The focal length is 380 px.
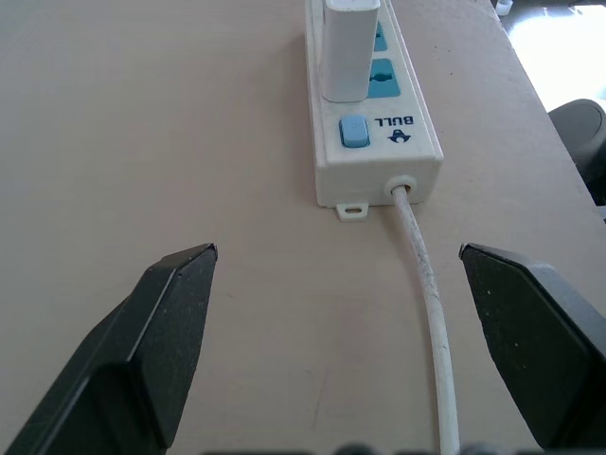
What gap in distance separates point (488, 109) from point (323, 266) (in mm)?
150

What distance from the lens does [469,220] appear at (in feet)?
0.612

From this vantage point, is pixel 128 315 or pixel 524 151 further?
pixel 524 151

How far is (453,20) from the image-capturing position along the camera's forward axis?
0.282 meters

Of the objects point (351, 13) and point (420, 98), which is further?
point (420, 98)

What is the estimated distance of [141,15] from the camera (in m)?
0.292

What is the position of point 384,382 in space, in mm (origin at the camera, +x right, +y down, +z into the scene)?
(32, 61, 146)

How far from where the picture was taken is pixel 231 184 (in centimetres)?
20.1

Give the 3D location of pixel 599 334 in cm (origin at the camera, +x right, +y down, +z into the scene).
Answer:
(4.9, 1.8, 6.1)

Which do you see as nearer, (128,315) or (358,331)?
(128,315)

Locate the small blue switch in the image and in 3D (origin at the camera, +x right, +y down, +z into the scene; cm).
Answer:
(352, 131), at (2.2, -4.4, 16.8)

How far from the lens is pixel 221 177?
0.204m

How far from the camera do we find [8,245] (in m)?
0.183

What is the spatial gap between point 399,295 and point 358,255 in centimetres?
2.6

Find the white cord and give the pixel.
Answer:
(435,314)

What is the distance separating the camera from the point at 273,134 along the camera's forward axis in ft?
0.722

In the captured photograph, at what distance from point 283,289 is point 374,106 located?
0.097 meters

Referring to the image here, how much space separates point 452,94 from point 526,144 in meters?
0.056

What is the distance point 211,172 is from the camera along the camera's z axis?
0.206 metres
